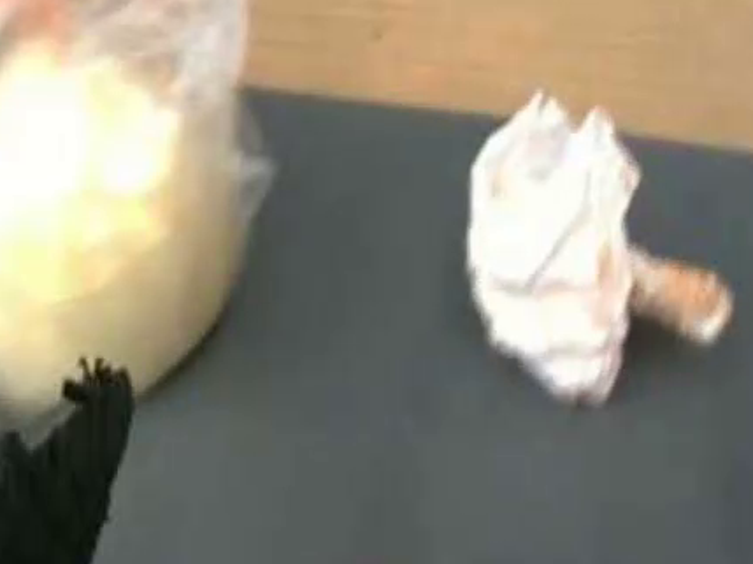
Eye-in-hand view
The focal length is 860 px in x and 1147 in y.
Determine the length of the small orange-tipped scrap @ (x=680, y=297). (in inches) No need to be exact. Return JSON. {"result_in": 1}
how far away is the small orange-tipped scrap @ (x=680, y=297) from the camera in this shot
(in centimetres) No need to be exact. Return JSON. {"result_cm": 22}
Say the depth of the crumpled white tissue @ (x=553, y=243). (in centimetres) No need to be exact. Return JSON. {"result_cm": 21}
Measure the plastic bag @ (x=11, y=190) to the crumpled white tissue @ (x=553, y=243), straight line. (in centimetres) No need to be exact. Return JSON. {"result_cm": 12}
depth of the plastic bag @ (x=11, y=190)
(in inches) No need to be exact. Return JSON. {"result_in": 7}
